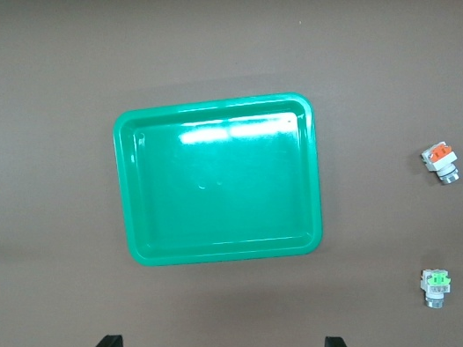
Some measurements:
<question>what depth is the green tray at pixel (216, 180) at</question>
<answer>597 mm</answer>
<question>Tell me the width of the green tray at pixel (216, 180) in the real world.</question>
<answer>335 mm</answer>
